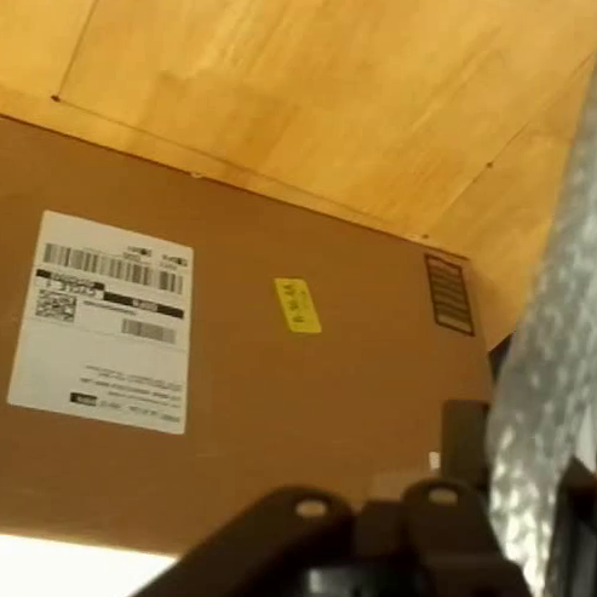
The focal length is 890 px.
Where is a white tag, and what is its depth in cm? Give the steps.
Position in the image: (98, 369)
Edge pixels: (25, 307), (189, 336)
Span in pixels = √((189 − 25)² + (336 − 307)²) = 167 px
Real span ≈ 10.1 cm
Distance from the camera = focal length × real span ÷ span in pixels = 890 × 10.1 ÷ 167 = 53.8 cm
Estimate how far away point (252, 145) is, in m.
0.661
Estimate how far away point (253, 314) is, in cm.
61.4
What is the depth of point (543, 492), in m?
0.142
